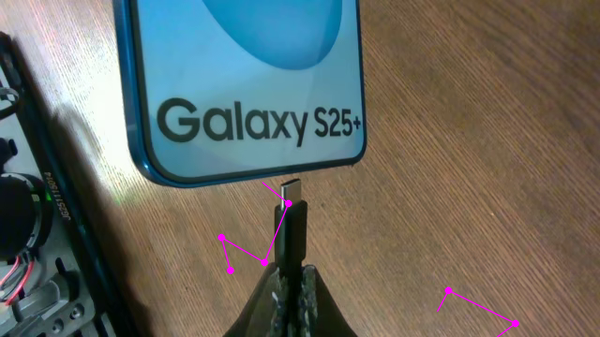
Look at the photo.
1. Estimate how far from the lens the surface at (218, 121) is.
7 cm
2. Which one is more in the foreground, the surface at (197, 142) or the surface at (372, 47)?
the surface at (197, 142)
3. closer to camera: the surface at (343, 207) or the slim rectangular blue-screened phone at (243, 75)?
the slim rectangular blue-screened phone at (243, 75)
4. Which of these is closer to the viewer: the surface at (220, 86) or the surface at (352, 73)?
the surface at (220, 86)
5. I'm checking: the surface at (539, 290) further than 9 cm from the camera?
yes
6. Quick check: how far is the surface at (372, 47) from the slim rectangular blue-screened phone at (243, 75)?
17 cm
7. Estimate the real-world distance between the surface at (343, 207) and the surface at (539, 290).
12 cm
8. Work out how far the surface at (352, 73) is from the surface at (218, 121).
5 cm
